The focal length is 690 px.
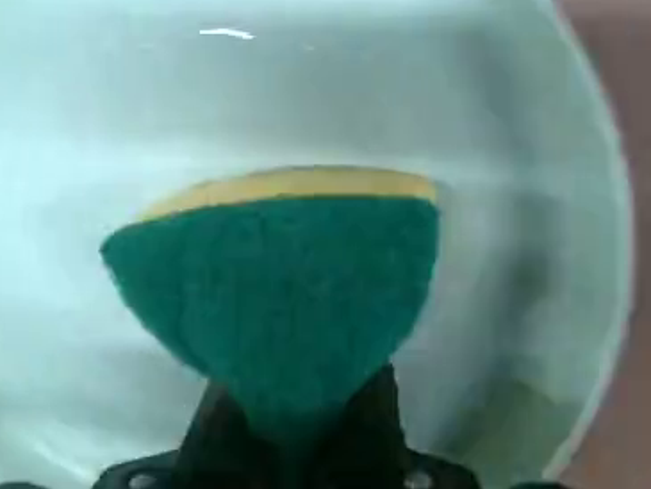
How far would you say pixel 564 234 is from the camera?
5.64 inches

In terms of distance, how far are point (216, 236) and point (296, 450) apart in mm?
40

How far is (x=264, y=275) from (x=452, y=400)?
6.8cm

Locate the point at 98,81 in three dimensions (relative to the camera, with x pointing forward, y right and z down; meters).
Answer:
(0.153, -0.051, -0.037)

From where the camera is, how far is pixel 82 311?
175 mm

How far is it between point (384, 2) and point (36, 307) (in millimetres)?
113

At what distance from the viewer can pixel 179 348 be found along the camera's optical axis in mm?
126

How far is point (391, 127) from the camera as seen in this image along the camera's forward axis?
0.15m

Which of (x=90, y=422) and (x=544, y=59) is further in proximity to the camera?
(x=90, y=422)

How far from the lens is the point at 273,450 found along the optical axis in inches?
4.94

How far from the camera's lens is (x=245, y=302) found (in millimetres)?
123

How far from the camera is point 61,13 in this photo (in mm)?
148

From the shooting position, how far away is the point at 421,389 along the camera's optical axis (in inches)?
6.60

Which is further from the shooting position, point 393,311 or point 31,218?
point 31,218

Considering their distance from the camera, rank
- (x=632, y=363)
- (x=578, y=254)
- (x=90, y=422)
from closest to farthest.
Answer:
(x=578, y=254)
(x=632, y=363)
(x=90, y=422)

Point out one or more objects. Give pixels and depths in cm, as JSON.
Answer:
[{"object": "pale mint IKEA plate", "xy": [4, 107], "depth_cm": 15.8}, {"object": "sponge", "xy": [282, 286], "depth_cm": 12.2}]

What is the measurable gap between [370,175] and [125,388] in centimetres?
8.8

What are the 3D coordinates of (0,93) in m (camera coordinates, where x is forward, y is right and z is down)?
(0.157, -0.074, -0.035)
